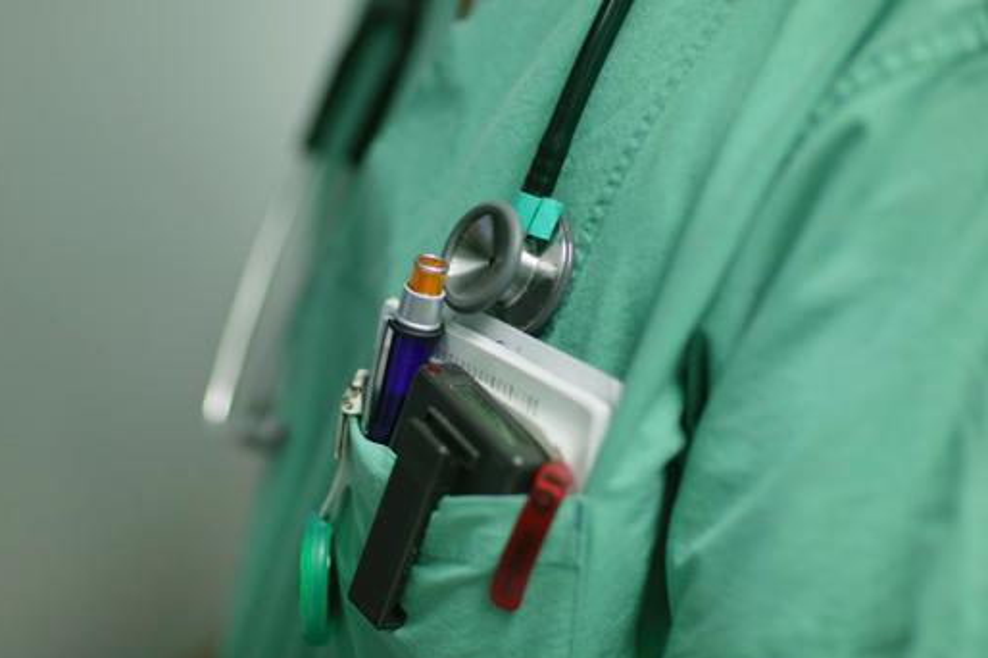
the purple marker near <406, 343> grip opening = 1.5 centimetres
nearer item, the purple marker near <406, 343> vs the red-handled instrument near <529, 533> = the red-handled instrument
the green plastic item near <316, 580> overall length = 4.3 centimetres
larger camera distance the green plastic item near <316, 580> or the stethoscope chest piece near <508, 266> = the green plastic item
